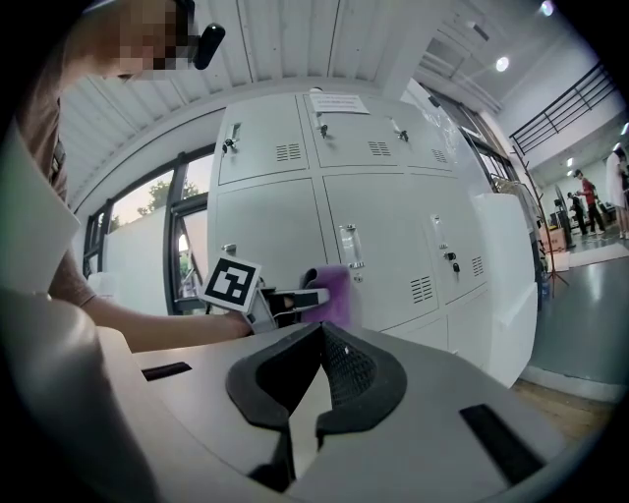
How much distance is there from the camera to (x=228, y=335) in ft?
0.516

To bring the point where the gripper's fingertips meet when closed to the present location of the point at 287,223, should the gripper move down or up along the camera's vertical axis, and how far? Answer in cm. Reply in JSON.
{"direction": "up", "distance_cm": 11.8}

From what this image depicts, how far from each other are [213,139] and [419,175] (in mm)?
1807

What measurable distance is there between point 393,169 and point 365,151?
0.103 m

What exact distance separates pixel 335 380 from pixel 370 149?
1.753ft

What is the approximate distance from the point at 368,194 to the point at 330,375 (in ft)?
1.282

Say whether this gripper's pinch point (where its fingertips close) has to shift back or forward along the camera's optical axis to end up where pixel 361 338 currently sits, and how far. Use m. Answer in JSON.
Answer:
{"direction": "back", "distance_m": 0.026}

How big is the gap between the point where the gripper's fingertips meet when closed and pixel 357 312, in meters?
0.250

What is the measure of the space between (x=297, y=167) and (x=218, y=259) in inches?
12.51

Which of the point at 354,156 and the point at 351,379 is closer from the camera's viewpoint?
the point at 351,379

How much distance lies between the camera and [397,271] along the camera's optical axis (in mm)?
343

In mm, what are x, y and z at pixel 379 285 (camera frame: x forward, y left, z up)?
(335, -142, -82)

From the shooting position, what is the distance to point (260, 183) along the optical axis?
35.4 centimetres

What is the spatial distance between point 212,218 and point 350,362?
0.419 m

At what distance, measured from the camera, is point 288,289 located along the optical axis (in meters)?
0.319

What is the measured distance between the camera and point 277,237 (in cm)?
33.5

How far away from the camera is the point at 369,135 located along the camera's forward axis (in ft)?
1.347

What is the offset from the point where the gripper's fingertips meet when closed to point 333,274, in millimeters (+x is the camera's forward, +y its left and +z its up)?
(141, -30, 13)

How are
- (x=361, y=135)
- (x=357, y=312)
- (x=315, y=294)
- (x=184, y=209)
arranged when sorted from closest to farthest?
1. (x=315, y=294)
2. (x=357, y=312)
3. (x=361, y=135)
4. (x=184, y=209)

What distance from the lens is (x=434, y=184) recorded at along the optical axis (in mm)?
401

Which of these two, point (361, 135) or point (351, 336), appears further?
point (361, 135)

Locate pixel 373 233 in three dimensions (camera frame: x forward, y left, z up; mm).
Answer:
(354, -133, 44)

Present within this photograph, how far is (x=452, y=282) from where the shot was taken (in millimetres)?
351

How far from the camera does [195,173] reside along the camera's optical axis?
1.162 meters

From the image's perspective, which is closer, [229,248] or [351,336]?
[351,336]

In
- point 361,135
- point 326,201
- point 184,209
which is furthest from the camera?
point 184,209

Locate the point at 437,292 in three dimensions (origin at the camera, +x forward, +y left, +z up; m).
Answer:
(0.343, -0.329, -0.116)
